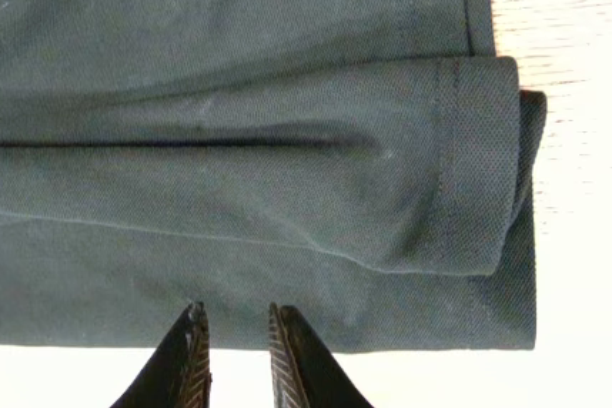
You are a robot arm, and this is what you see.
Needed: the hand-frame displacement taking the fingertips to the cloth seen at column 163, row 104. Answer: Looks like 0.033 meters left, 0.016 meters up and 0.095 meters forward.
